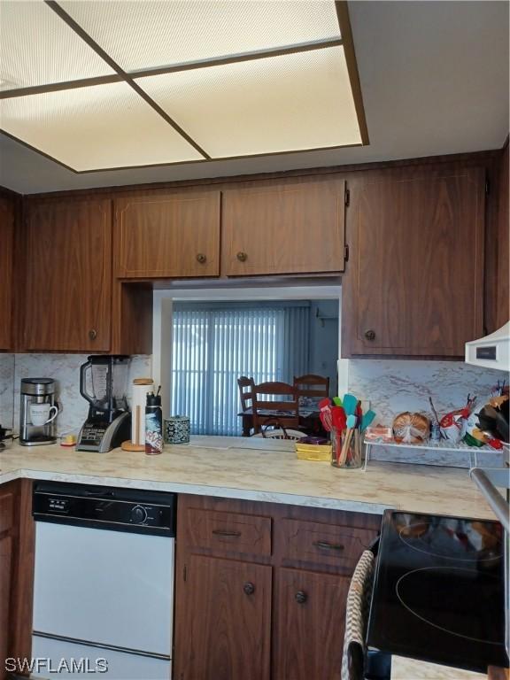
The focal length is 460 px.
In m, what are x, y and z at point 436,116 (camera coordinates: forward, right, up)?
(1.53, 0.60, 0.74)

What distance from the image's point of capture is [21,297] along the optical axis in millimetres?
2391

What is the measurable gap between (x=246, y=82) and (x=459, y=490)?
5.20 ft

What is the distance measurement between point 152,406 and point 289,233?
1.01m

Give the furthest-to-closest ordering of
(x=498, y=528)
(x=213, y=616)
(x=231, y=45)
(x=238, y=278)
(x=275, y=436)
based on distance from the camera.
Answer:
(x=275, y=436)
(x=238, y=278)
(x=213, y=616)
(x=498, y=528)
(x=231, y=45)

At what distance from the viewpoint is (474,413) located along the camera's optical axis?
6.28 feet

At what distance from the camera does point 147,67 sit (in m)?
1.26

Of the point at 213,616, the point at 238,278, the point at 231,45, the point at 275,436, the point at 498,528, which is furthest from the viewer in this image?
the point at 275,436

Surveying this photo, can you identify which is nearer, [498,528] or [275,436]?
[498,528]

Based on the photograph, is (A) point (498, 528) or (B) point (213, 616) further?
(B) point (213, 616)

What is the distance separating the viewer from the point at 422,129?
1.62 m

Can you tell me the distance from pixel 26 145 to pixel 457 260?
1.73 meters

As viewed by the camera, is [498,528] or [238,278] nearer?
[498,528]

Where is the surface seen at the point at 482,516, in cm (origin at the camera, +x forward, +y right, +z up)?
(150, 73, -57)

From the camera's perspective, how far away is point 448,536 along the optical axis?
4.35 feet

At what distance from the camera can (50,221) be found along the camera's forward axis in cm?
237

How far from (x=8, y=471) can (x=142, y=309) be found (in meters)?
0.99

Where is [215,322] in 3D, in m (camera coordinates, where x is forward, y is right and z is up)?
(6.36, -0.54, 0.24)

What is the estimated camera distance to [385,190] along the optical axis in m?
1.90

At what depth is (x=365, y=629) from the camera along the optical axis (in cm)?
98

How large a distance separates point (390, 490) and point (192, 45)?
1534mm

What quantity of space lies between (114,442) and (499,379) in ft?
5.90

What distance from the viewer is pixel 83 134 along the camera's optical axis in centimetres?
168
